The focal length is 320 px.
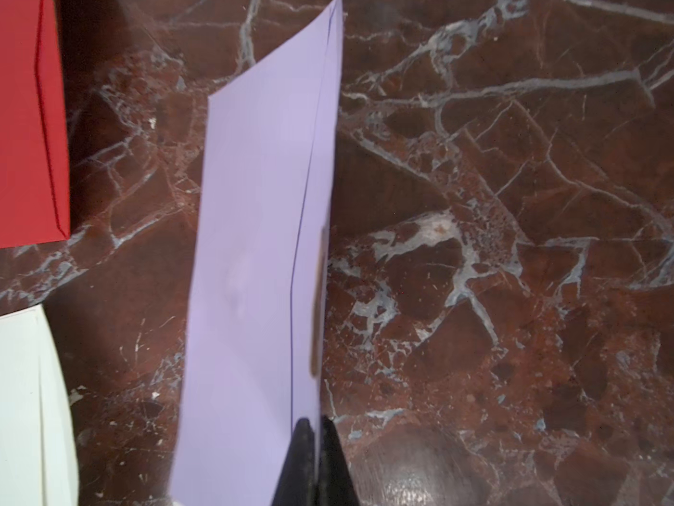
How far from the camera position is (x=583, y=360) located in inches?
7.59

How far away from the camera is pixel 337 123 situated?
0.201 m

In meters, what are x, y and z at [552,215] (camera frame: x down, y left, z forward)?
(-0.021, -0.124, 0.199)

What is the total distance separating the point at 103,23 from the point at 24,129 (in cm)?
8.4

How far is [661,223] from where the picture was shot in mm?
199

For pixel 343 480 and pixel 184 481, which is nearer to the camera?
pixel 343 480

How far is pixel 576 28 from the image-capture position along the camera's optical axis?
207 millimetres

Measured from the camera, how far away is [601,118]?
20.3 cm

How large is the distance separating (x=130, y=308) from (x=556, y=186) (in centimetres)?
26.5

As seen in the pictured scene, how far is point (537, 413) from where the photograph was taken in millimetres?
190

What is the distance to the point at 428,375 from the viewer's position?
0.191 m

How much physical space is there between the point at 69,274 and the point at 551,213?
11.63 inches

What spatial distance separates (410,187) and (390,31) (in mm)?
94

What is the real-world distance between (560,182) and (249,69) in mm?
199

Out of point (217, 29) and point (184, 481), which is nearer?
point (184, 481)

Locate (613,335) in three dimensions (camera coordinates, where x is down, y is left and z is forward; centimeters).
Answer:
(4.3, -15.3, 19.4)

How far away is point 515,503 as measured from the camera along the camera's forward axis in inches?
7.34

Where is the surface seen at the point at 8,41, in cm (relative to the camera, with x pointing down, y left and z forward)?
(-13.4, 22.3, 20.0)

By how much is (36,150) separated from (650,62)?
384 mm

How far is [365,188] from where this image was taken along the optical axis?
7.82 inches

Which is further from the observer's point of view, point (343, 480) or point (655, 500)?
point (655, 500)
